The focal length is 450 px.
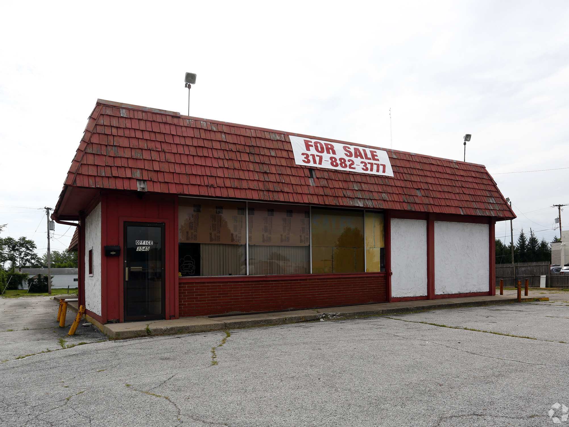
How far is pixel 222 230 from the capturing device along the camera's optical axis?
36.0ft

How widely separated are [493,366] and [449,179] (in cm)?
1025

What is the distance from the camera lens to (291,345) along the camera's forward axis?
7399 mm

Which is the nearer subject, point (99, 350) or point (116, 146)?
point (99, 350)

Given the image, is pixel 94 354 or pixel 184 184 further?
pixel 184 184

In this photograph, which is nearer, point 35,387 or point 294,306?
point 35,387

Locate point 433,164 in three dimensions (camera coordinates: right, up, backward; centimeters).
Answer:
(503, 164, -1505)

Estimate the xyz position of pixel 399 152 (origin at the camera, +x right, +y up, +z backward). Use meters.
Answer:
(3.70, 1.97, -14.39)

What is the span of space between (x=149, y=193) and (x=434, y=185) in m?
9.19

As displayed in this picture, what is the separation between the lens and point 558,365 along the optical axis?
590cm

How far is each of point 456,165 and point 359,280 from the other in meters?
6.01

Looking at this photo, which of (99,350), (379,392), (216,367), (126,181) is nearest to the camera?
(379,392)

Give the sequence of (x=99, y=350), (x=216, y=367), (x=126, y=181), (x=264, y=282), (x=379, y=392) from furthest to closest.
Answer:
(x=264, y=282) > (x=126, y=181) > (x=99, y=350) > (x=216, y=367) > (x=379, y=392)

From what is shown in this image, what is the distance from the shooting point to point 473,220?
15635 mm

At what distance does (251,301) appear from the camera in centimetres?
1114

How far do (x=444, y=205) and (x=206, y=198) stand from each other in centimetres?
794

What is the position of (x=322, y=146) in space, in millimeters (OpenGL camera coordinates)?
(1076, 1903, -12679)

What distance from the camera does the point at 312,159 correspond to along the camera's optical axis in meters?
12.3

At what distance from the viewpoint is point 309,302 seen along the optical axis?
12.0 meters

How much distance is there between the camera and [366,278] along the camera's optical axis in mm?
13203

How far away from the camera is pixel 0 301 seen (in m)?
26.3

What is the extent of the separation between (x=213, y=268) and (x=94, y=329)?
2924mm

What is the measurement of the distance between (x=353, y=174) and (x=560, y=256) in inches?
2242
